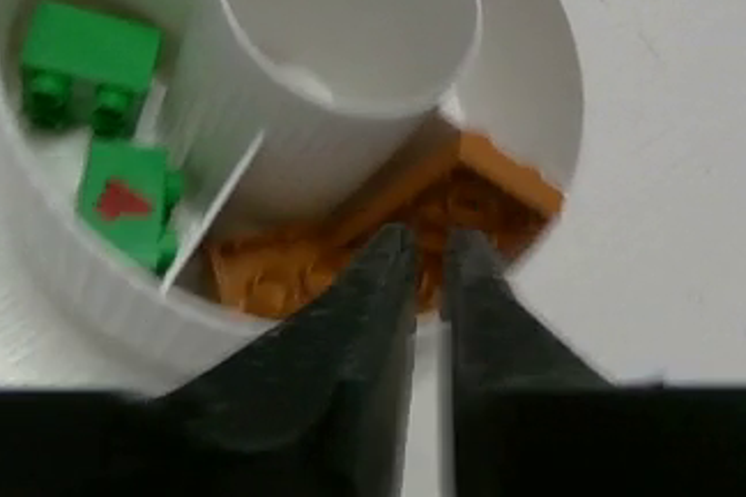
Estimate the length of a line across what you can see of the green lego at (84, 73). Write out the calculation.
Actual size ≈ 3.1 cm
Endpoints: (72, 122), (100, 15)
Size in pixels = sqrt((100 - 72)^2 + (122 - 15)^2) = 111 px
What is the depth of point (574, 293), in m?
0.11
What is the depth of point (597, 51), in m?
0.38
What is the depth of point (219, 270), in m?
0.23
